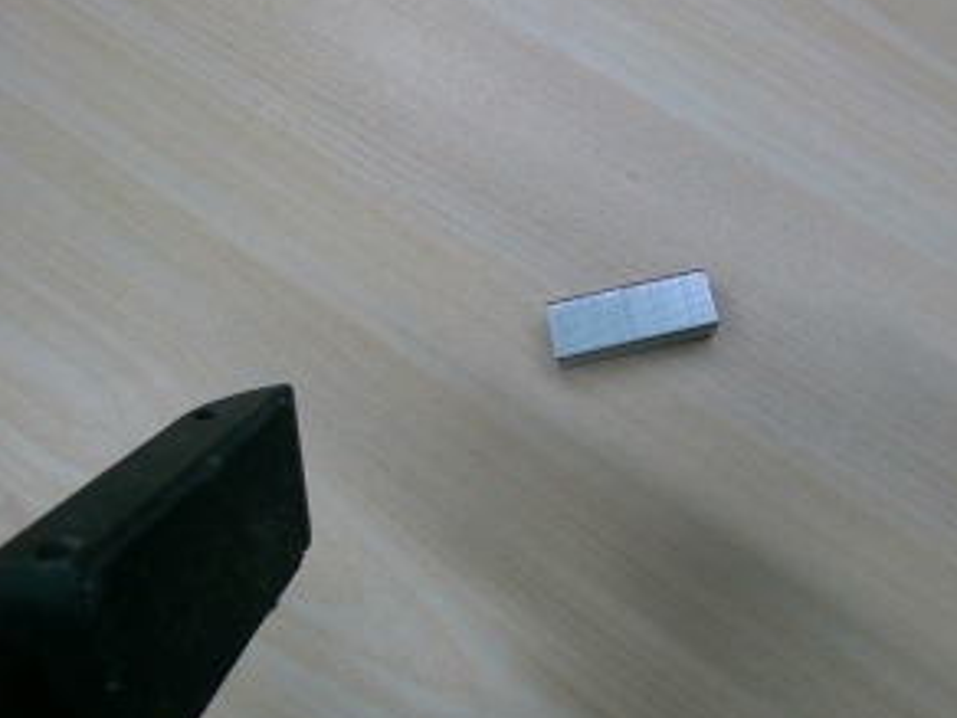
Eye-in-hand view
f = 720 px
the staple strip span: 1.3 in
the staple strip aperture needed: 0.5 in
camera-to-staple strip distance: 5.7 in
